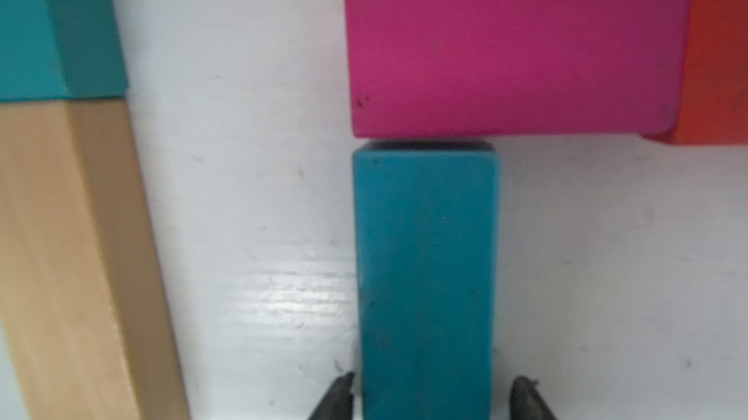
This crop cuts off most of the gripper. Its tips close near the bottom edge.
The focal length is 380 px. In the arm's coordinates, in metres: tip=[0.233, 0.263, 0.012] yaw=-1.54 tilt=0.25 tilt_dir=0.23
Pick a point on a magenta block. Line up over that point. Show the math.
Magenta block: at (514, 46)
Spot straight below the gripper: (442, 402)
Offset right in the picture ≈ 0.012 m
Offset up in the picture ≈ 0.079 m
Picture right, in the arm's axes = (cos(yaw), sin(yaw)) = (cos(-1.54), sin(-1.54)) = (0.031, -1.000)
Picture up, in the arm's axes = (-sin(yaw), cos(yaw)) = (1.000, 0.031)
Move = offset right * picture right + offset up * picture up = 0.012 * (0.031, -1.000) + 0.079 * (1.000, 0.031) = (0.079, -0.010) m
New position = tip + move = (0.233, 0.263) + (0.079, -0.010) = (0.312, 0.253) m
Length of the move = sqrt(0.079^2 + (-0.010)^2) = 0.080 m
Lined up to begin with (within 0.02 m)? 0.080 >= 0.02, so no
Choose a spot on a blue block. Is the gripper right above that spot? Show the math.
Blue block: at (427, 285)
Spot straight below the gripper: (442, 402)
Offset right in the picture ≈ -0.004 m
Offset up in the picture ≈ 0.033 m
Picture right, in the arm's axes = (cos(yaw), sin(yaw)) = (cos(-1.54), sin(-1.54)) = (0.031, -1.000)
Picture up, in the arm's axes = (-sin(yaw), cos(yaw)) = (1.000, 0.031)
Move = offset right * picture right + offset up * picture up = -0.004 * (0.031, -1.000) + 0.033 * (1.000, 0.031) = (0.033, 0.005) m
New position = tip + move = (0.233, 0.263) + (0.033, 0.005) = (0.266, 0.268) m
Length of the move = sqrt(0.033^2 + 0.005^2) = 0.033 m
Lined up (within 0.02 m)? 0.033 >= 0.02, so no
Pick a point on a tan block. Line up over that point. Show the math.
Tan block: at (59, 285)
Spot straight below the gripper: (442, 402)
Offset right in the picture ≈ -0.087 m
Offset up in the picture ≈ 0.030 m
Picture right, in the arm's axes = (cos(yaw), sin(yaw)) = (cos(-1.54), sin(-1.54)) = (0.031, -1.000)
Picture up, in the arm's axes = (-sin(yaw), cos(yaw)) = (1.000, 0.031)
Move = offset right * picture right + offset up * picture up = -0.087 * (0.031, -1.000) + 0.030 * (1.000, 0.031) = (0.027, 0.088) m
New position = tip + move = (0.233, 0.263) + (0.027, 0.088) = (0.260, 0.351) m
Length of the move = sqrt(0.027^2 + 0.088^2) = 0.092 m
Lined up to begin with (within 0.02 m)? 0.092 >= 0.02, so no
